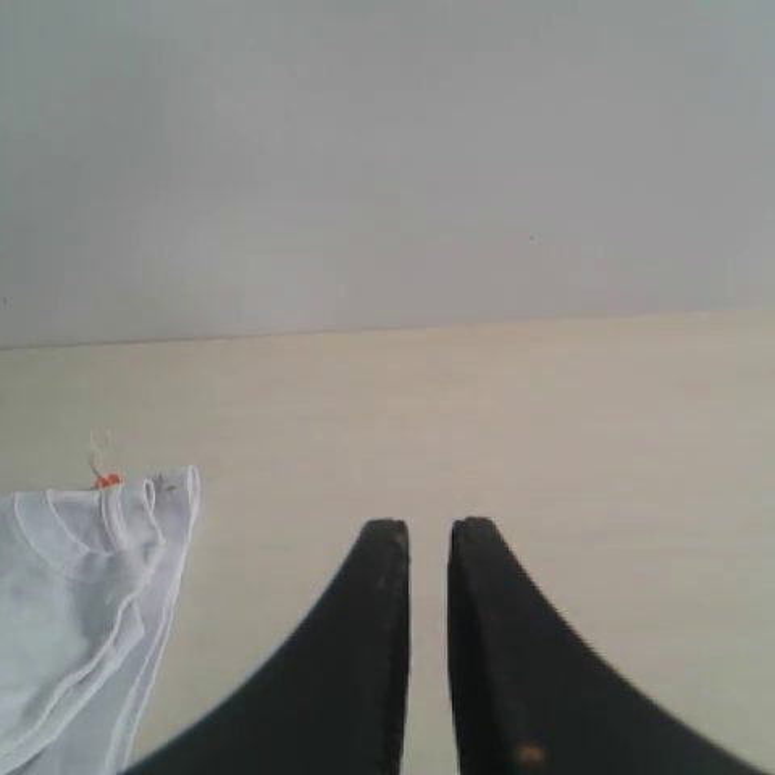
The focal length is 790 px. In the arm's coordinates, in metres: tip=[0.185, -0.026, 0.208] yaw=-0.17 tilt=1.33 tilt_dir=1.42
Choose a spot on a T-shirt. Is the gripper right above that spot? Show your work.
T-shirt: at (23, 614)
Where the gripper would land: below the picture
Gap right in the picture ~ -0.224 m
Gap up in the picture ~ 0.193 m
Picture right, in the arm's axes = (cos(yaw), sin(yaw)) = (cos(-0.17), sin(-0.17)) = (0.986, -0.169)
Picture up, in the arm's axes = (-sin(yaw), cos(yaw)) = (0.169, 0.986)
Move = gap right * picture right + gap up * picture up = -0.224 * (0.986, -0.169) + 0.193 * (0.169, 0.986) = (-0.188, 0.228) m
Goal = tip + move = (0.185, -0.026) + (-0.188, 0.228) = (-0.003, 0.202) m
Distance to move = sqrt((-0.188)**2 + 0.228**2) = 0.296 m
Lined up (within 0.02 m)? 0.296 >= 0.02, so no
